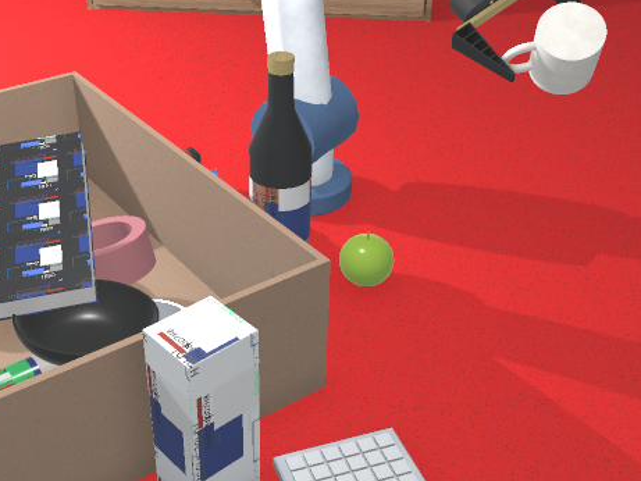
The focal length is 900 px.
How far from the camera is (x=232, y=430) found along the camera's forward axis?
2.641ft

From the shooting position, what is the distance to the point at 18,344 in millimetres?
1041

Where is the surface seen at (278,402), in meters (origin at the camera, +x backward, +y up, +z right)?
(-0.965, -0.173, -0.045)

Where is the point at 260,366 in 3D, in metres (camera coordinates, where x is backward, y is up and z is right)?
(-0.918, -0.128, -0.061)

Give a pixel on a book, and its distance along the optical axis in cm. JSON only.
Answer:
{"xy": [11, 232], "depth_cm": 93.5}

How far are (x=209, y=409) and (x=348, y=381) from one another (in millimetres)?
275

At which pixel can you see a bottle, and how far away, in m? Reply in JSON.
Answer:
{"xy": [282, 153], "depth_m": 1.047}

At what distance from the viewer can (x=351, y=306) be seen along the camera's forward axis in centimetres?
112.8

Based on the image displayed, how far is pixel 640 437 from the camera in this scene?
0.958 metres

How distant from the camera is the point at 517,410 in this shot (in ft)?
3.227

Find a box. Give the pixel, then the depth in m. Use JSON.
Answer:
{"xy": [205, 408], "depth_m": 0.763}

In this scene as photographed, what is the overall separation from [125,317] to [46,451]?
0.206 metres

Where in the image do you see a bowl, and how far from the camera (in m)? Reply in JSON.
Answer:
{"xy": [88, 324], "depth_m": 0.957}

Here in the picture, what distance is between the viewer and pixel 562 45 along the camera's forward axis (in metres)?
1.006

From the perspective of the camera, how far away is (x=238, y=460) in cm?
83.1

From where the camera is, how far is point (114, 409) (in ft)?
2.678
